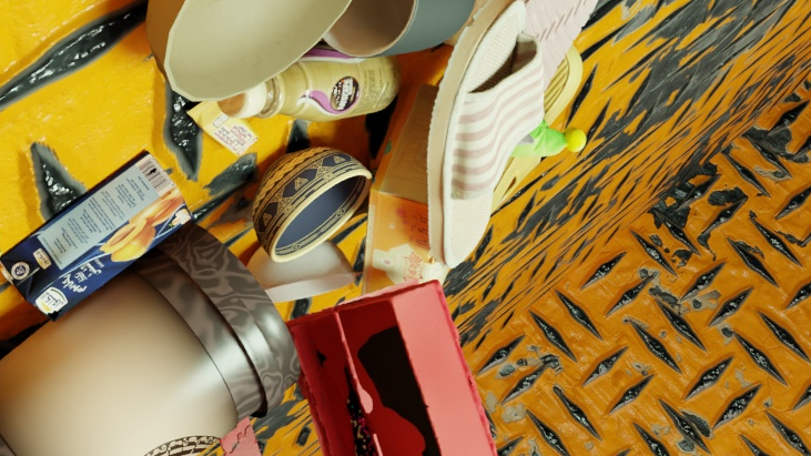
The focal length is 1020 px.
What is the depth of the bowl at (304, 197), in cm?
88.7
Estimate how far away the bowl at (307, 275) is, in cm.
101.4
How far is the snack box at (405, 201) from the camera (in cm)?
97.5
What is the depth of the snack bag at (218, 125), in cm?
74.5
